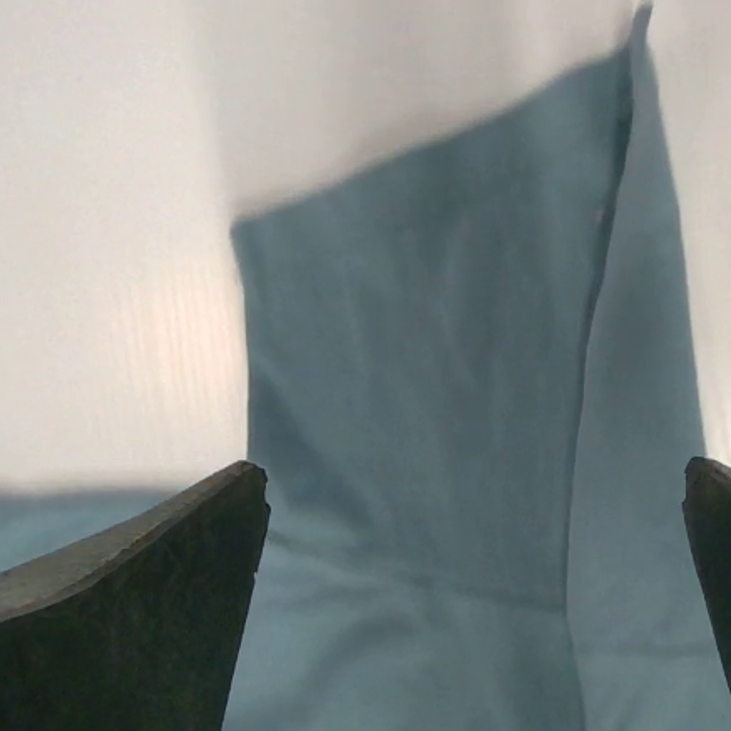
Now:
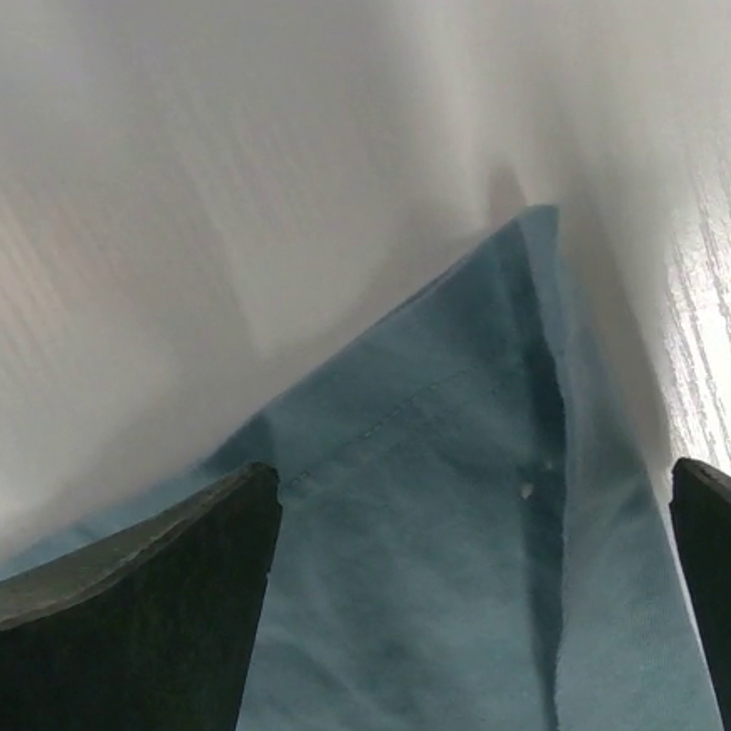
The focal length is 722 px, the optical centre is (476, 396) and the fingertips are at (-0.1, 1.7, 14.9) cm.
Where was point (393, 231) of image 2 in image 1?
[563, 42]
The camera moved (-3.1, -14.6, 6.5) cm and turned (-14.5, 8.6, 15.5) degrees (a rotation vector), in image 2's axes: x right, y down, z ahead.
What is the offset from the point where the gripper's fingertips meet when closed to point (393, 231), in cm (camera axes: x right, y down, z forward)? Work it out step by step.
Match in image 1: (563, 42)
Lens distortion: small
With the camera's turn undone = (563, 42) rotated by (14.5, -8.6, -15.5) degrees = (317, -221)
Disparity in y = -221 - 231 = -452 px
Pixels from centre = -221 - 396 = -617 px
Depth = (focal length * move down - pixels from centre * move ahead) / disparity = (722 * (-14.6) - (-617) * 6.5) / (-452) = (-10541.2 - (-4010.5)) / (-452) = -6530.7 / (-452) = 14.4 cm
Right of the camera = (x - centre x) * depth / focal length = (393 - 476) * 14.4 / 722 = -1.7 cm
Down from the camera = (y - centre y) * depth / focal length = (231 - 396) * 14.4 / 722 = -3.3 cm
From the fingertips = (right, down, depth) - fingertips = (-1.7, -3.3, 14.4) - (-0.1, 1.7, 14.9) = (-1.6, -5.0, -0.5) cm
Between the fingers? no
